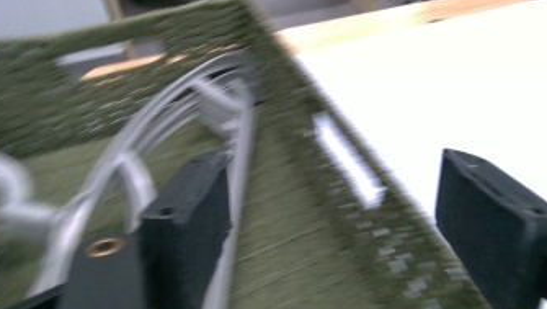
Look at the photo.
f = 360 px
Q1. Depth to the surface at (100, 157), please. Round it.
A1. ~34cm

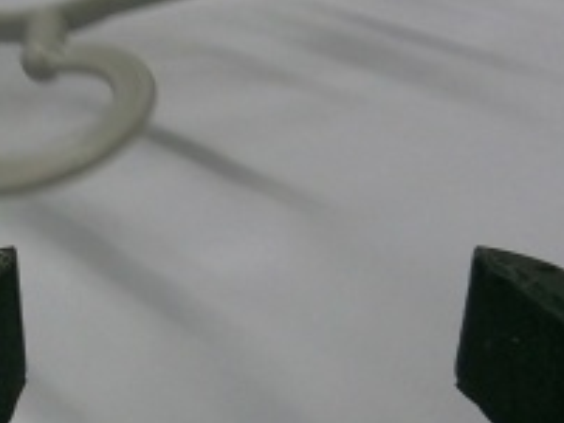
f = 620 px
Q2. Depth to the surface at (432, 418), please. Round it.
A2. ~18cm

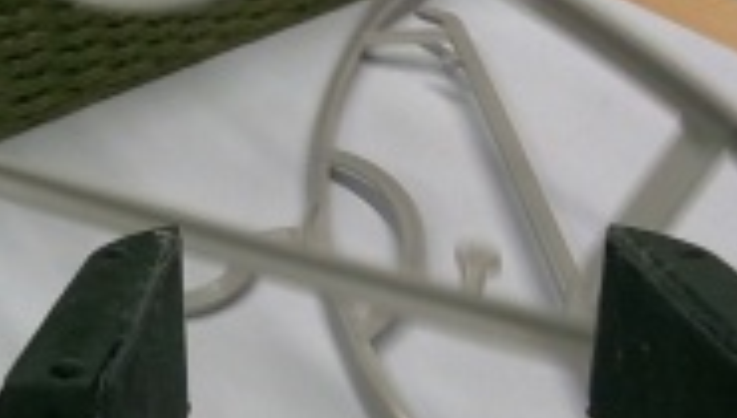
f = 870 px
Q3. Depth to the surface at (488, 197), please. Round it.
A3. ~41cm

